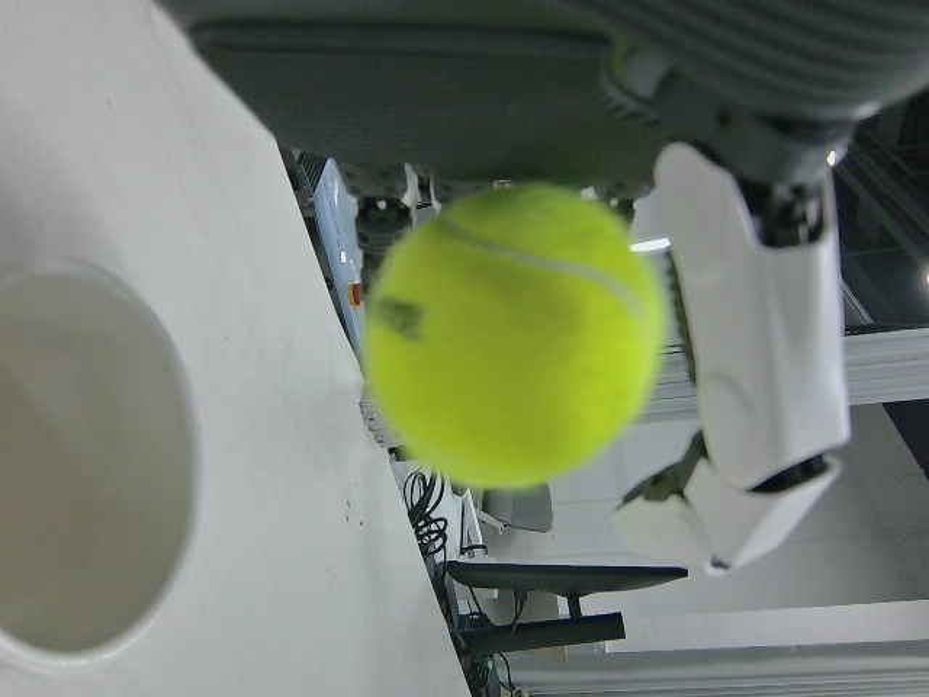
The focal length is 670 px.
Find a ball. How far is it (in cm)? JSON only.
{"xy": [514, 325], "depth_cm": 9.2}
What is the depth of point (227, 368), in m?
0.427
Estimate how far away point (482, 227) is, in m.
0.097
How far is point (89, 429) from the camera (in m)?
0.228
